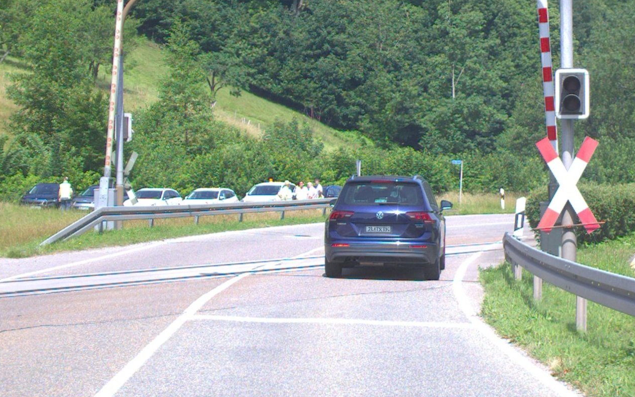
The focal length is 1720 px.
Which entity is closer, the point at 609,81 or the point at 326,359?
the point at 326,359

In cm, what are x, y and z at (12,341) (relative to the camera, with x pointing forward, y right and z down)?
(1608, -284, 132)

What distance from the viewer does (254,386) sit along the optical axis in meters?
12.9

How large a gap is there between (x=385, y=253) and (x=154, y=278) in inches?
137

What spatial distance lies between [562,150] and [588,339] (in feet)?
21.9

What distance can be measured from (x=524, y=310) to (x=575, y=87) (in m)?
3.56

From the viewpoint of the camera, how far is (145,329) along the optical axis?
1762cm

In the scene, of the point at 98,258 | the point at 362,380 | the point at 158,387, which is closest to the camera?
the point at 158,387

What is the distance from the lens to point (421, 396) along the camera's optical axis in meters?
12.6

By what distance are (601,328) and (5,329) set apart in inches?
233

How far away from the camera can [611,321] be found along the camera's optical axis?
17.2 metres

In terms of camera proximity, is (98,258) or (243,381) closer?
(243,381)

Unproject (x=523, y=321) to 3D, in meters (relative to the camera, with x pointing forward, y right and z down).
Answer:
(18.64, 2.24, 1.32)

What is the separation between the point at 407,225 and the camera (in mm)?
25848

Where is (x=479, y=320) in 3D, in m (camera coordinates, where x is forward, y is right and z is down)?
(19.91, 1.88, 1.41)

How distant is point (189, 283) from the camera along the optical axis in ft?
81.7

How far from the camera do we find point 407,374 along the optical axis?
1398cm

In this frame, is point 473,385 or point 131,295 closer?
point 473,385

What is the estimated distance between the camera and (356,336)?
1728 cm

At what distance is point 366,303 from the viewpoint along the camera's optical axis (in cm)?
2192

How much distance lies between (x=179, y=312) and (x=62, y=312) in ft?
4.31

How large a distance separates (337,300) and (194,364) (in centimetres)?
806

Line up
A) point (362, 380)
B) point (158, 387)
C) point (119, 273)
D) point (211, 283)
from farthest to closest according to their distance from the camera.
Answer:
1. point (119, 273)
2. point (211, 283)
3. point (362, 380)
4. point (158, 387)
